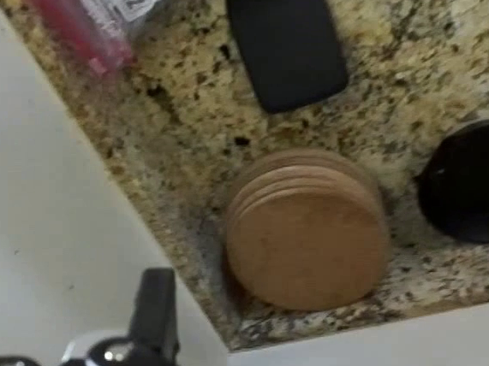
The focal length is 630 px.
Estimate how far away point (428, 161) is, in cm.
68.3
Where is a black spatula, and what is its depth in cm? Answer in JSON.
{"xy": [278, 8], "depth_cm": 58.4}
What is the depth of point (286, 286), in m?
0.721
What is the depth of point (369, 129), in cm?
66.6
